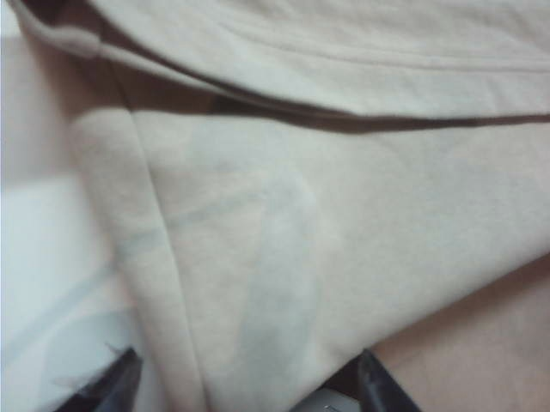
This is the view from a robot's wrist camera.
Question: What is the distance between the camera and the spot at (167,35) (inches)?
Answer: 4.5 inches.

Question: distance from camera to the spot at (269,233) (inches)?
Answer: 4.9 inches.

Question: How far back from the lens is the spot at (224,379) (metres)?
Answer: 0.112 metres.

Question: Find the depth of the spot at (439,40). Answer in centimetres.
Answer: 15.7 centimetres.

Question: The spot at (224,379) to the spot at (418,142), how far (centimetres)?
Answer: 10.8 centimetres.

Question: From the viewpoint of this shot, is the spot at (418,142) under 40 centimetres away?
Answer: Yep.

